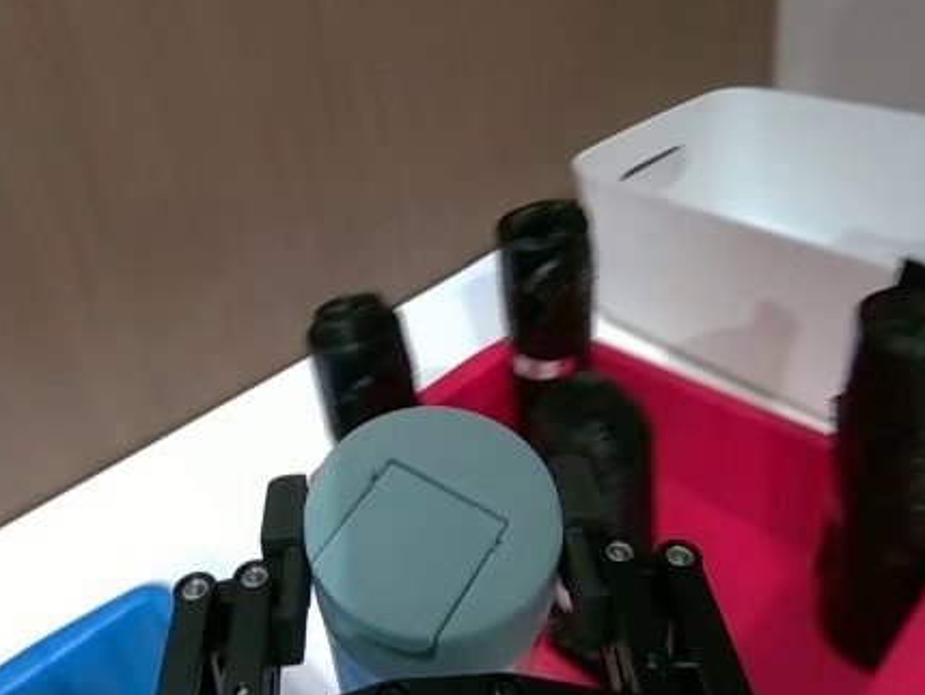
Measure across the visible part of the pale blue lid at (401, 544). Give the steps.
True size ≈ 4.9 cm
Edge pixels: (307, 553), (561, 530)
Apparent size = sqrt((561 - 307)^2 + (553 - 530)^2) = 255 px
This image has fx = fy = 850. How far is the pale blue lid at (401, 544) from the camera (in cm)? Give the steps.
Distance from the camera = focal length * true size / apparent size = 850 * 4.9 / 255 = 16.3 cm
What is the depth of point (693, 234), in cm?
49.4
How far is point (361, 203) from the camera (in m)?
0.617
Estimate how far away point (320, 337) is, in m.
0.345
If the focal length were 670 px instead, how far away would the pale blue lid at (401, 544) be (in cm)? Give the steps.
Distance from the camera = focal length * true size / apparent size = 670 * 4.9 / 255 = 12.9 cm
